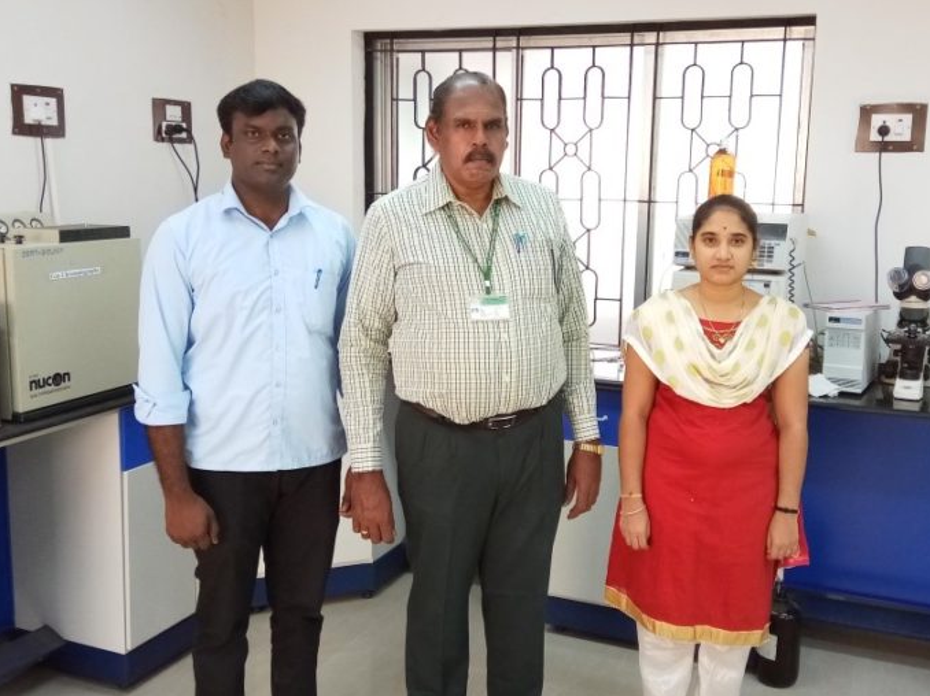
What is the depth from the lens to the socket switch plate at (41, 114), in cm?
286.7
